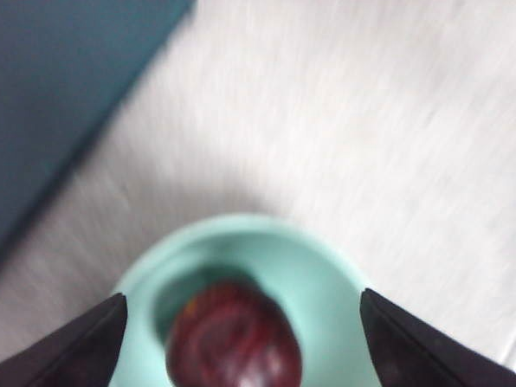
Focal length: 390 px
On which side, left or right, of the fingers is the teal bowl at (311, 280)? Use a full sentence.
In this image, the teal bowl at (311, 280) sits on the gripper's right.
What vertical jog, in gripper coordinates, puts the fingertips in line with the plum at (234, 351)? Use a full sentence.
The up/down move of the end effector in its own frame that lines it up with the plum at (234, 351) is 3.6 cm down.
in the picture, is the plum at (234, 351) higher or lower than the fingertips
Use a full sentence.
The plum at (234, 351) is lower in the picture.
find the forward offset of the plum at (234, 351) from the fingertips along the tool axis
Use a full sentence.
The plum at (234, 351) lies ahead of the gripper tips, along the gripper axis, by 2.0 cm.
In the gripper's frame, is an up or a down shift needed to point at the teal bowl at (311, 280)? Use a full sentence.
In the end effector's frame, the vertical direction toward the teal bowl at (311, 280) is down.
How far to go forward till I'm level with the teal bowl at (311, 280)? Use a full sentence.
In the pointing direction, the distance still to close between the jaws and the teal bowl at (311, 280) is 6.4 cm.
